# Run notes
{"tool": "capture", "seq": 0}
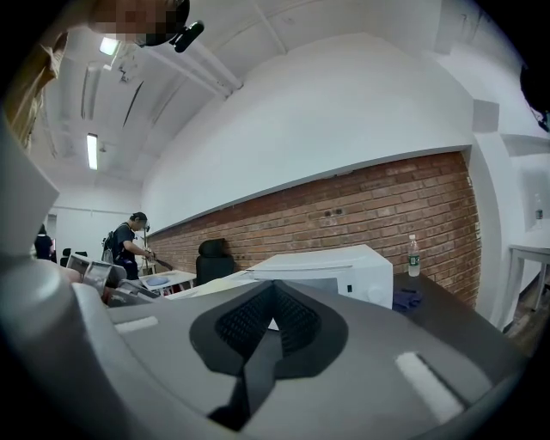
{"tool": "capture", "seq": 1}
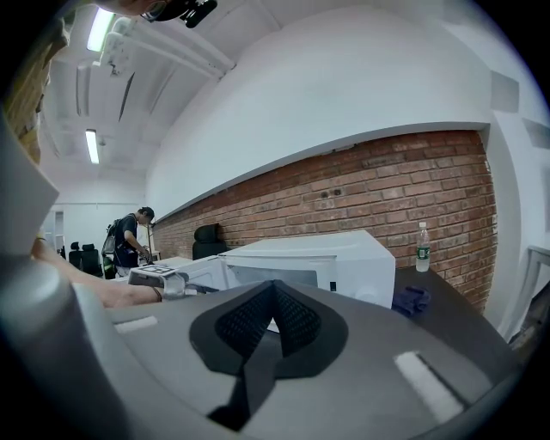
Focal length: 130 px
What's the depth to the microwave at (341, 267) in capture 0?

321mm

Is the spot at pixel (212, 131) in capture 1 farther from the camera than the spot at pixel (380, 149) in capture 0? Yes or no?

yes

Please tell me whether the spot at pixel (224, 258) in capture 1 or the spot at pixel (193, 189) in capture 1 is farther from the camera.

the spot at pixel (193, 189) in capture 1

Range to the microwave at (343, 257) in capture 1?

210mm

